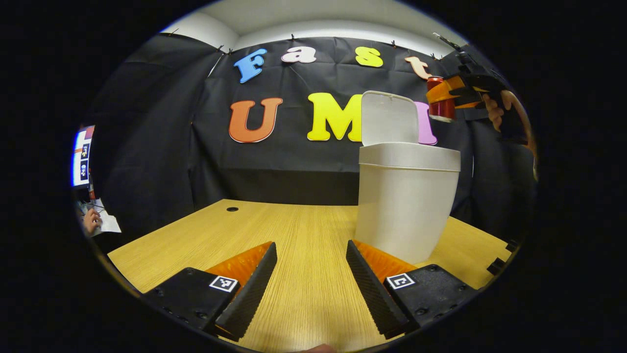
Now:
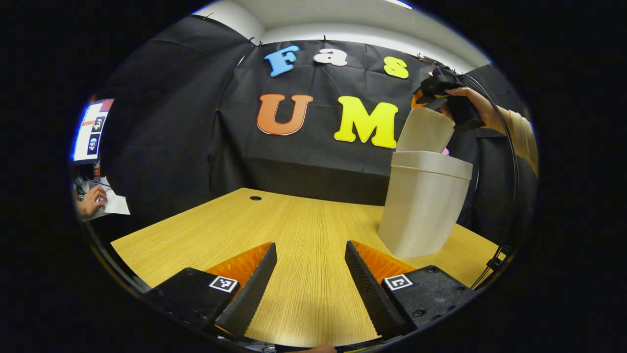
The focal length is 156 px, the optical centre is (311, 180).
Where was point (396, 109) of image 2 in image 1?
hidden
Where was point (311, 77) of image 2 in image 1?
[279, 78]
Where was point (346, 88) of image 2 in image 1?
[316, 85]
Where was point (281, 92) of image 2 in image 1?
[251, 98]
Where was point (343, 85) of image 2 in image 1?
[313, 82]
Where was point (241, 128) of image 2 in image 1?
[215, 139]
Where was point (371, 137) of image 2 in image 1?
[347, 133]
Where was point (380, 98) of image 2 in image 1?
[353, 91]
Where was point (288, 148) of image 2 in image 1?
[261, 155]
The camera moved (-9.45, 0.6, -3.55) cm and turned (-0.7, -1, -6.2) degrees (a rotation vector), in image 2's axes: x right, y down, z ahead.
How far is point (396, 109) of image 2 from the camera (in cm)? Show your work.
Match in image 1: hidden, so can't triangulate
Estimated depth: about 70.4 cm
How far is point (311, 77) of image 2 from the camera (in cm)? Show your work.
Match in image 1: (279, 78)
Lens distortion: too large to triangulate
Estimated depth: about 71.9 cm
